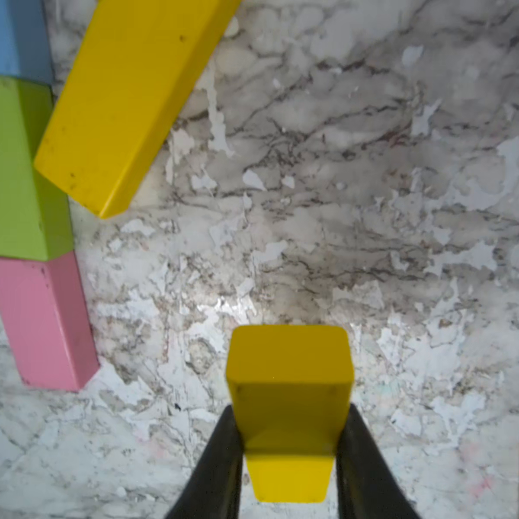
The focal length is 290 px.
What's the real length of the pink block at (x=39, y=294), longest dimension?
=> Approximately 5.9 cm.
